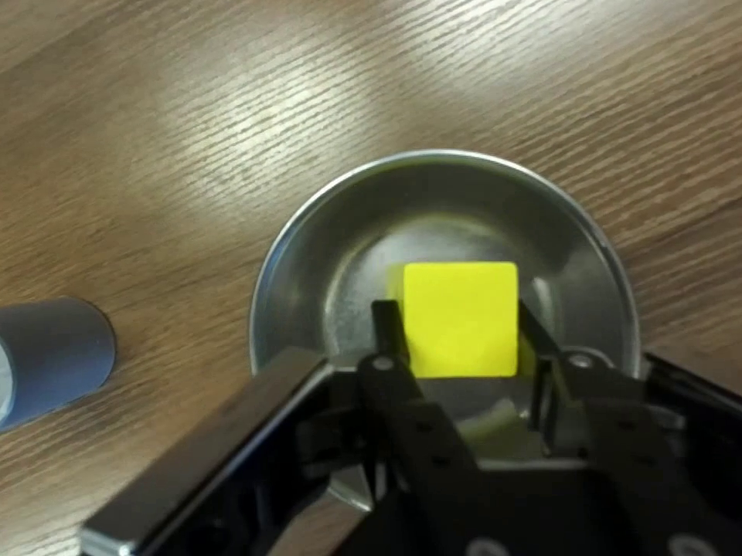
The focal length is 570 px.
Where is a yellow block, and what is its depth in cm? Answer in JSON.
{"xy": [460, 308], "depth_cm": 15.7}
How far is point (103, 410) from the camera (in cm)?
26.1
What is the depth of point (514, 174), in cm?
17.8
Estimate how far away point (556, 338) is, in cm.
21.2
